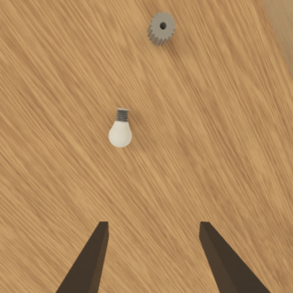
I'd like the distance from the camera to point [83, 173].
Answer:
roughly 20.8 centimetres
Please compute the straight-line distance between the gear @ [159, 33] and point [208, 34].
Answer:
roughly 5.4 centimetres
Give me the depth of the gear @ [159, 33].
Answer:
roughly 16.5 centimetres
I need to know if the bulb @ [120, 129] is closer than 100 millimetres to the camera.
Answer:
no
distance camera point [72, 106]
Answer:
roughly 19.1 centimetres
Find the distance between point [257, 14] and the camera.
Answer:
roughly 19.0 centimetres
